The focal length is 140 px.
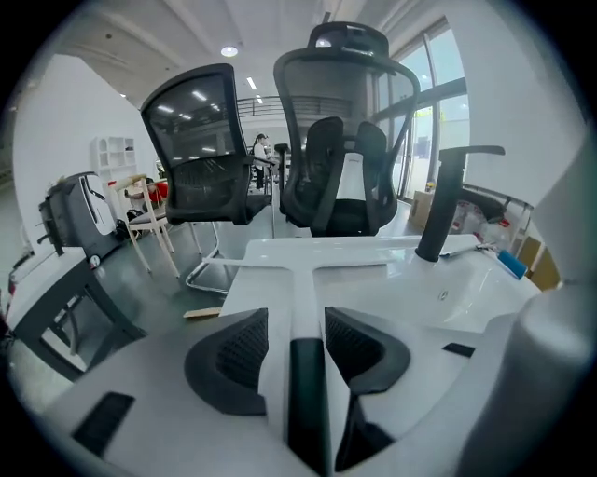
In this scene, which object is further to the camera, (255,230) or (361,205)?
(255,230)

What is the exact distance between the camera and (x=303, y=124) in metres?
0.414

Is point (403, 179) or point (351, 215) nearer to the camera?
point (351, 215)

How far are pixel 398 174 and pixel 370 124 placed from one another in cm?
366.3

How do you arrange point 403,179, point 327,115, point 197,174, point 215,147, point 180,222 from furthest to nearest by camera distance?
point 403,179 → point 180,222 → point 197,174 → point 215,147 → point 327,115

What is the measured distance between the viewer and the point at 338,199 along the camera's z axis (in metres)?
0.452

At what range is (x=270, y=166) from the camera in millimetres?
739

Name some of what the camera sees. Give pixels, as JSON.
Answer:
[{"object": "squeegee", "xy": [306, 280]}]

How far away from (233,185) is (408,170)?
3906 mm

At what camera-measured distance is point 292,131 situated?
0.431m

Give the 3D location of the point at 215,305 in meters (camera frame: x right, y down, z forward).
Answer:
(-0.429, 0.341, 0.630)

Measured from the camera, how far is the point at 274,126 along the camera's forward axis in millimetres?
3223

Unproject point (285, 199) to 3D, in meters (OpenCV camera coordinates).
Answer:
(-0.046, -0.155, 0.533)

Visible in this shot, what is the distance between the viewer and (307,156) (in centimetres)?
47.9

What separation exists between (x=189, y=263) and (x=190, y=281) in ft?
0.820

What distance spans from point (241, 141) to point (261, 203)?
34.5 cm

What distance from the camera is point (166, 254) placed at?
0.730 meters

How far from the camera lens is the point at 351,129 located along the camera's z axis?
41.2cm
